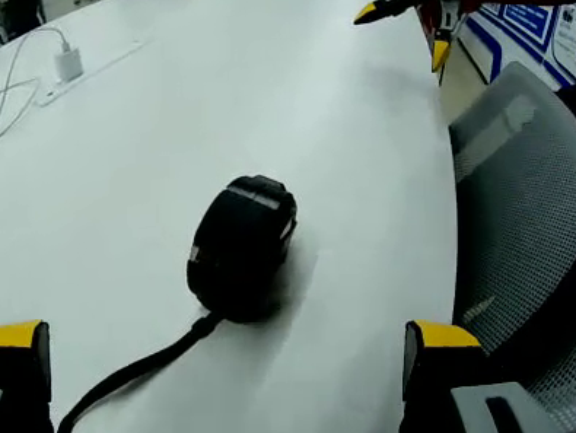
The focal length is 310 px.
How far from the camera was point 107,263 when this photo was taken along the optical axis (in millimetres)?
221

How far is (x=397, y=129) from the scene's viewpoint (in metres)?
0.400

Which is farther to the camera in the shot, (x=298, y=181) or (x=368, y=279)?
(x=298, y=181)

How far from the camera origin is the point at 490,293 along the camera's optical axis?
0.243 metres

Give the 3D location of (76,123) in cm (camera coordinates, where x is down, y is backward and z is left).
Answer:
(-12.2, -32.9, 28.2)

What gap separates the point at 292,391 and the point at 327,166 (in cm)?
22.8

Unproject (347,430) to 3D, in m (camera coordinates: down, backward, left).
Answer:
(0.149, -0.174, -0.047)

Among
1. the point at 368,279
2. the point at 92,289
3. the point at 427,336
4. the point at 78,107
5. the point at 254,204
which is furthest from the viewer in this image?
the point at 78,107

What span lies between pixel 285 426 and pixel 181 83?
0.446 meters

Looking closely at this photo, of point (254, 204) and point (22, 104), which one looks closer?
point (254, 204)

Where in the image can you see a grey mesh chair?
(535,209)

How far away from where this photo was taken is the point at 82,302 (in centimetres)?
19.6

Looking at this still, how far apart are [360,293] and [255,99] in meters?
0.293

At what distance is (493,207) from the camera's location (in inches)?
11.76

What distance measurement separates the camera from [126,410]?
154 mm

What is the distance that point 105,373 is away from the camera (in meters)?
0.167

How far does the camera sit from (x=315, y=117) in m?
0.390

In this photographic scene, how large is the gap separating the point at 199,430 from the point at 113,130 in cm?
34.2
